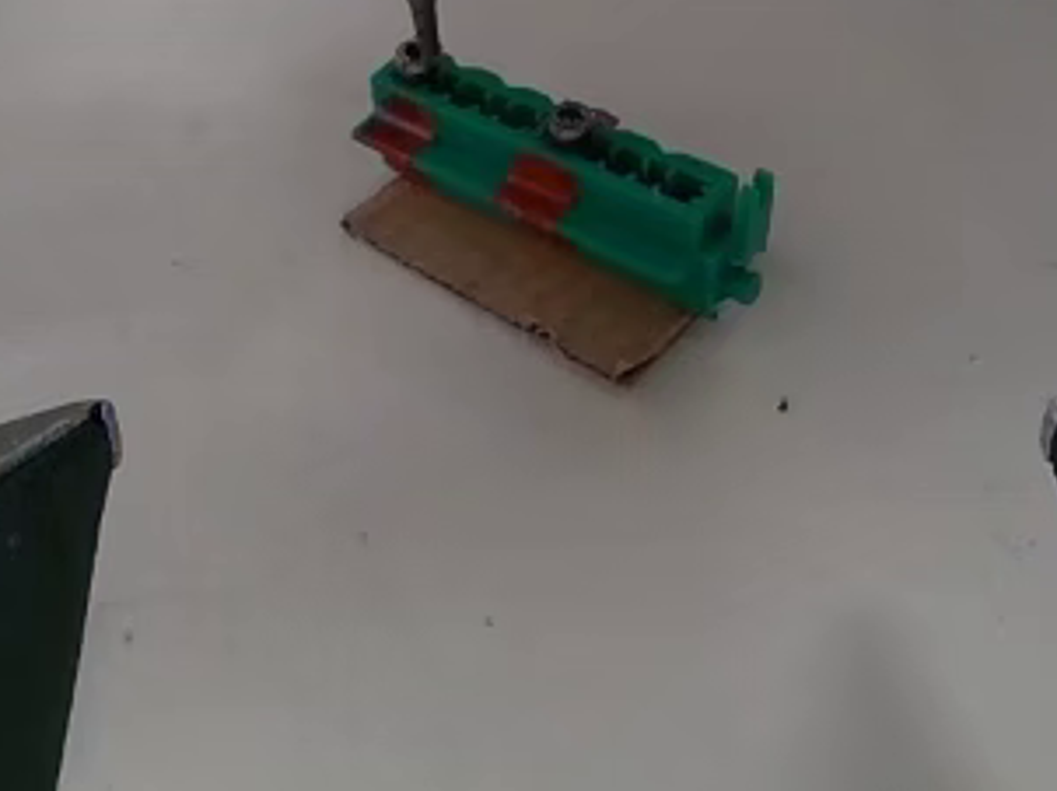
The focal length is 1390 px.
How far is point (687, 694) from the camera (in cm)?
12.2
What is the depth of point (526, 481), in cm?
13.7
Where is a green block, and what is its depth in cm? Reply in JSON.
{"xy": [645, 208], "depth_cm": 14.2}
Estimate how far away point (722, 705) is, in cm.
12.1
